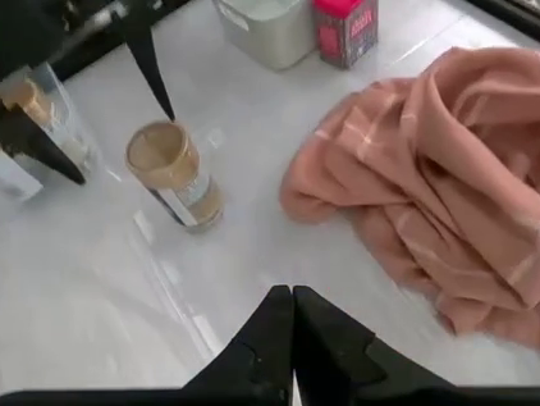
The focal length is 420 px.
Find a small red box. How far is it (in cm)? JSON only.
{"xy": [346, 18], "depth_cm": 43.1}
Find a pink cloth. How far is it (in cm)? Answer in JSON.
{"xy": [476, 158], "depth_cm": 27.9}
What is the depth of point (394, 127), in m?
0.40
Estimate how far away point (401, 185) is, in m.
0.34
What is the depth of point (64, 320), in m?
0.43
